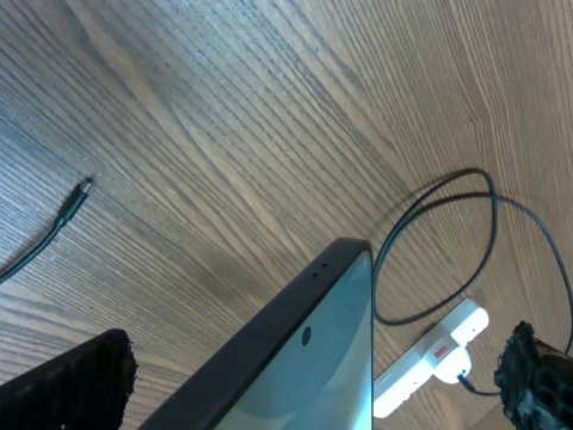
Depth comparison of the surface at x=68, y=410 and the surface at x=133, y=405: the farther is the surface at x=133, y=405.
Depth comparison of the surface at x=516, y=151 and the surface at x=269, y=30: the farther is the surface at x=516, y=151.
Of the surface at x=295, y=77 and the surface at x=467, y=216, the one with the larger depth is the surface at x=467, y=216.
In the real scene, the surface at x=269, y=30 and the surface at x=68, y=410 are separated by 243 millimeters, point to point.
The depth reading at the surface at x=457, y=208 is 412 millimeters.
